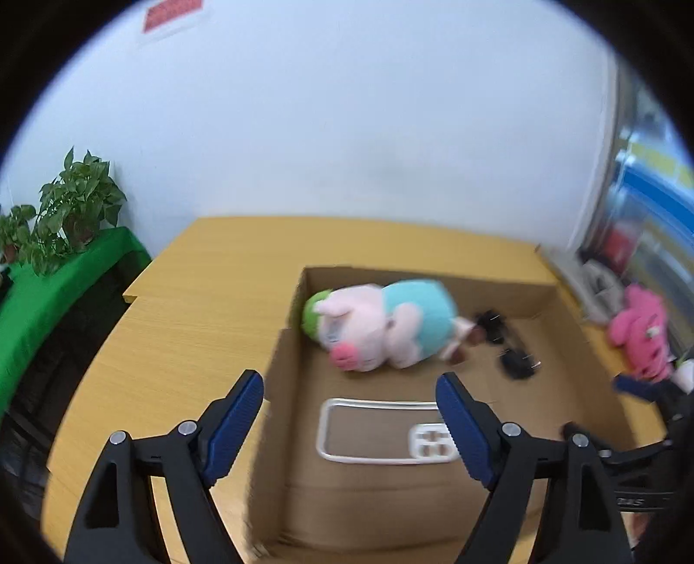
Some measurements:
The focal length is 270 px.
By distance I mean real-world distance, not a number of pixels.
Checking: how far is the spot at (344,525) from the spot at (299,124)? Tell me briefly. It comes to 0.759 metres.
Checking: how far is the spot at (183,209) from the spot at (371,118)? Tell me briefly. It comes to 0.620 metres.
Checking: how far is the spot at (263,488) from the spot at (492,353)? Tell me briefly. It comes to 0.350 metres.
